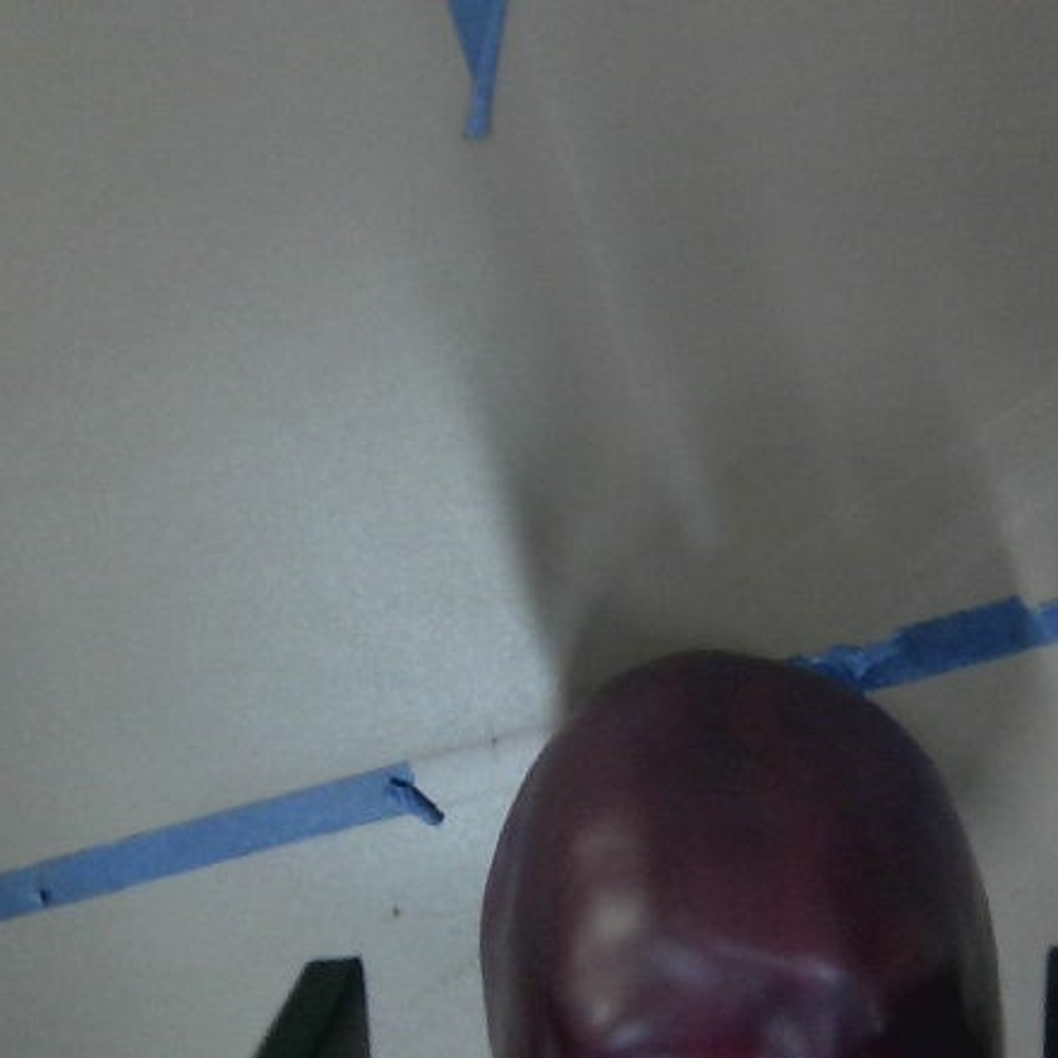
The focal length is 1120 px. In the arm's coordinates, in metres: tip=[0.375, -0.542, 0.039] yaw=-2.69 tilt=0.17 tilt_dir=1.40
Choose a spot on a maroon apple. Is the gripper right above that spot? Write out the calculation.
Maroon apple: at (737, 946)
Where the gripper would land: (705, 838)
Offset right in the picture ~ 0.005 m
Offset up in the picture ~ 0.022 m (as if seen from straight overhead; perspective puts the point's pixel below the landing spot)
Picture right, in the arm's axes = (cos(yaw), sin(yaw)) = (cos(-2.69), sin(-2.69)) = (-0.900, -0.436)
Picture up, in the arm's axes = (-sin(yaw), cos(yaw)) = (0.436, -0.900)
Move = offset right * picture right + offset up * picture up = 0.005 * (-0.900, -0.436) + 0.022 * (0.436, -0.900) = (0.005, -0.022) m
New position = tip + move = (0.375, -0.542) + (0.005, -0.022) = (0.380, -0.564) m
Distance to move = sqrt(0.005**2 + (-0.022)**2) = 0.023 m
Lined up (within 0.02 m)? 0.023 >= 0.02, so no
